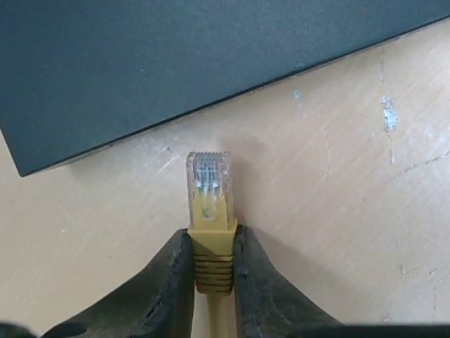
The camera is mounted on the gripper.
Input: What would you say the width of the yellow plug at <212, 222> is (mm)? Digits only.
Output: 13
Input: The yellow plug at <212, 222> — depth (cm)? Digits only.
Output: 13.8
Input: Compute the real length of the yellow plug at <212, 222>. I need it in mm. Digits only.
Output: 41
